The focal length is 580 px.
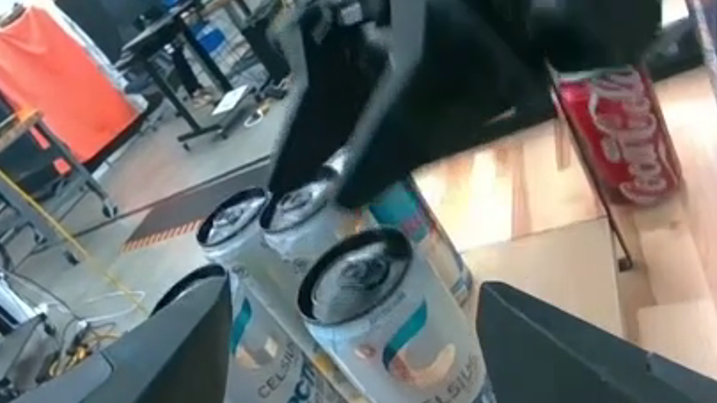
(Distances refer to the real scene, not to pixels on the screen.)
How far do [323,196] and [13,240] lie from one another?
4.641 m

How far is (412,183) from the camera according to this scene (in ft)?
1.292

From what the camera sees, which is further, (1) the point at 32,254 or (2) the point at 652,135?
(1) the point at 32,254

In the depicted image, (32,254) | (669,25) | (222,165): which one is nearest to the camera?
(669,25)

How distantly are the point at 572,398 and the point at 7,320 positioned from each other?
150.47 inches

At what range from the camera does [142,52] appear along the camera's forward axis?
4.063m

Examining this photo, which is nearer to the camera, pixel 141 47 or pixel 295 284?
pixel 295 284

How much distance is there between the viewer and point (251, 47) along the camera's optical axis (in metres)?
4.495

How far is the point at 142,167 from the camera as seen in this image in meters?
4.977

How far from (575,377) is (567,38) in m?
0.138

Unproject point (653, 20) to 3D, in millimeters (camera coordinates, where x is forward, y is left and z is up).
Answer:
(176, -85, 53)

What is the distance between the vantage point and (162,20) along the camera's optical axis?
4.066 meters

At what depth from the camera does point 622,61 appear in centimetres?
17.2

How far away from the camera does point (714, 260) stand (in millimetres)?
401

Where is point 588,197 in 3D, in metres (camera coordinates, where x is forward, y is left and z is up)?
(0.508, -0.193, 0.003)

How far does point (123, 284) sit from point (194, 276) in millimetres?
3197

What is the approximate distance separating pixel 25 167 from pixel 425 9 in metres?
5.065

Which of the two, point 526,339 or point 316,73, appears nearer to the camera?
point 526,339

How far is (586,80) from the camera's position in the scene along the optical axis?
41.2 centimetres

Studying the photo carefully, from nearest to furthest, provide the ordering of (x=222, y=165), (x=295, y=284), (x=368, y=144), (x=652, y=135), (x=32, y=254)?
(x=368, y=144) → (x=295, y=284) → (x=652, y=135) → (x=222, y=165) → (x=32, y=254)

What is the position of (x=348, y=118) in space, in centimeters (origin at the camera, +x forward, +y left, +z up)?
(26.9, 0.5, 3.9)

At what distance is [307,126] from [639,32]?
0.135 metres

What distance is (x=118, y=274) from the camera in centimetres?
336.5
